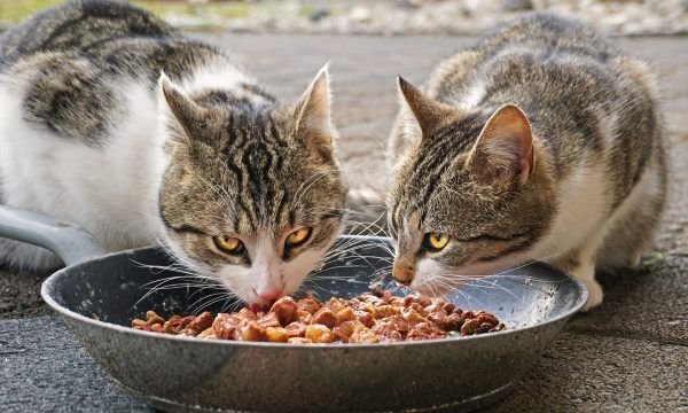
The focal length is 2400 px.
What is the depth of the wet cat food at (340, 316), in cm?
122.6
